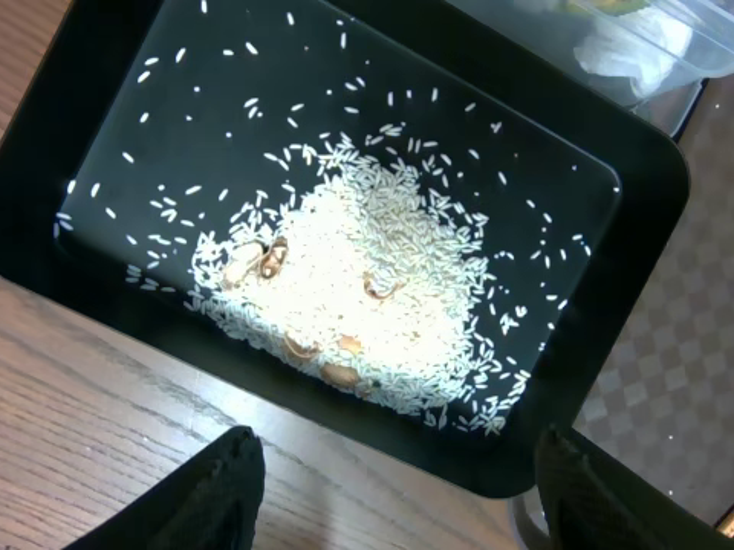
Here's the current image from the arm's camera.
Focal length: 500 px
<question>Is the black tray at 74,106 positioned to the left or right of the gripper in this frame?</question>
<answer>left</answer>
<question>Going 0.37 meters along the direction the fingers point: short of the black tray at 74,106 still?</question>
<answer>no</answer>
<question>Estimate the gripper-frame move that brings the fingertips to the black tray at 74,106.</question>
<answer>left 0.142 meters / up 0.044 meters / forward 0.158 meters</answer>
